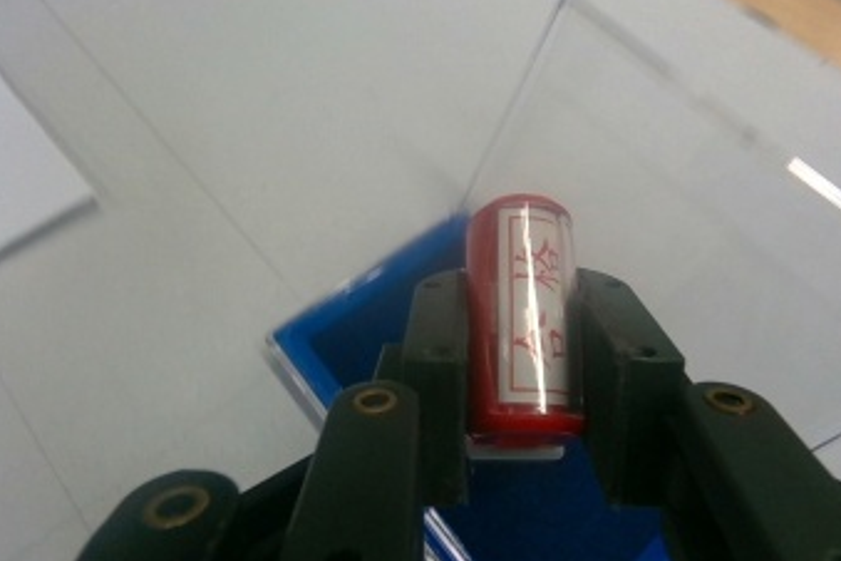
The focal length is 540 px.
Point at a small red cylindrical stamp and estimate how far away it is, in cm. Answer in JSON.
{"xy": [524, 415], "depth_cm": 8.8}
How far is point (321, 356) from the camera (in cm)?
17.6
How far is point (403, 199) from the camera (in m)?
0.227
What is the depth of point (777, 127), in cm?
26.9
